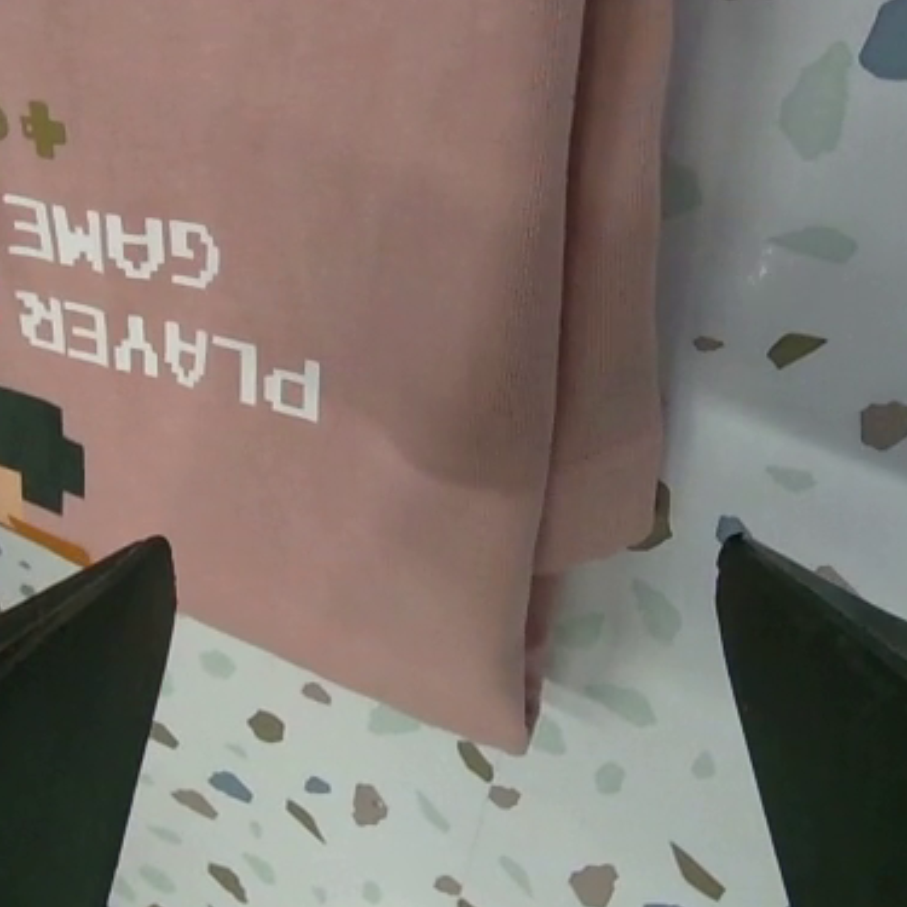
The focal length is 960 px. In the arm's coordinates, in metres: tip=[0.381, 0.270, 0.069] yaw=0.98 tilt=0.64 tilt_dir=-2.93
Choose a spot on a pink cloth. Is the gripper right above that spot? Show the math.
Pink cloth: pixel (194, 199)
Where the gripper would land: (507, 496)
Error right in the image ≈ -0.066 m
Error up in the image ≈ 0.046 m
Image right, in the arm's axes = (cos(yaw), sin(yaw)) = (cos(0.98), sin(0.98)) = (0.557, 0.830)
Image up, in the arm's axes = (-sin(yaw), cos(yaw)) = (-0.830, 0.557)
Move = error right × image right + error up × image up = -0.066 × (0.557, 0.830) + 0.046 × (-0.830, 0.557) = (-0.075, -0.029) m
Goal = tip + move = (0.381, 0.270) + (-0.075, -0.029) = (0.306, 0.241) m
Length of the move = √((-0.075)² + (-0.029)²) = 0.080 m
Lined up (within 0.02 m)? 0.080 ≥ 0.02, so no
